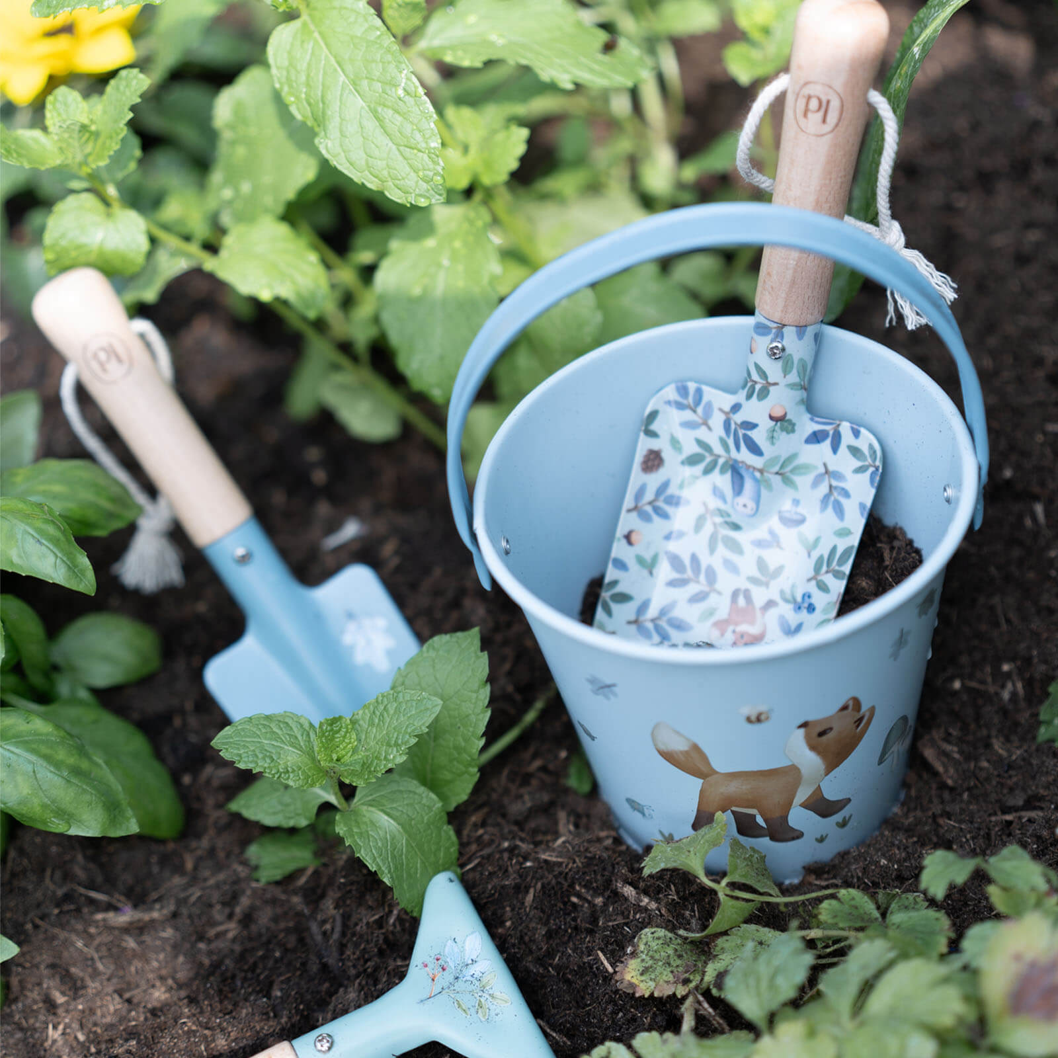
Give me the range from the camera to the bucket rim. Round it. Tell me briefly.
Estimated at 36 centimetres.
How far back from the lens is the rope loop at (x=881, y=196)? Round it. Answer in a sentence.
Its depth is about 40 centimetres.
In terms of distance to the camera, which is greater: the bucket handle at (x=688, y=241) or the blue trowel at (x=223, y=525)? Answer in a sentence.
The blue trowel is more distant.
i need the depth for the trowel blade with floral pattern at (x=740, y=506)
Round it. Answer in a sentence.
That's 48 centimetres.
